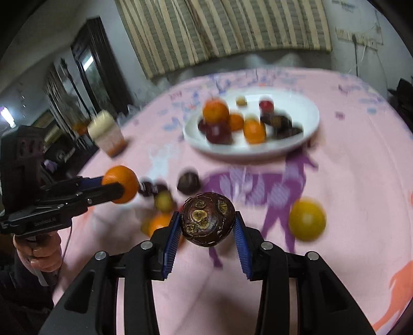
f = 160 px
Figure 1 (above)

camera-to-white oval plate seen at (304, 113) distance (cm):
23.8
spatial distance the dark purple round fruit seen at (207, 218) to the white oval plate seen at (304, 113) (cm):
26.5
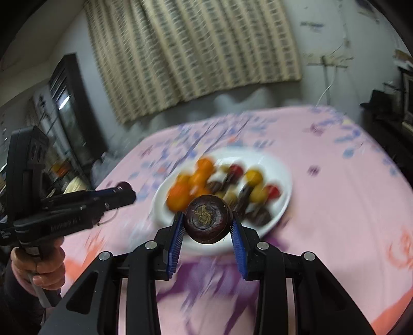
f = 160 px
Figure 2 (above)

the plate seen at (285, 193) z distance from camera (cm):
22.1
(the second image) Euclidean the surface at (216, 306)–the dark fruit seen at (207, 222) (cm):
13.3
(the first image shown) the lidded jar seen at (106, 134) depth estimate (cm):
33.8
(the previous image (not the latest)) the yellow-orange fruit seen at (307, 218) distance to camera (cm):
11.4
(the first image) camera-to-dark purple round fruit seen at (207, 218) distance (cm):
10.3
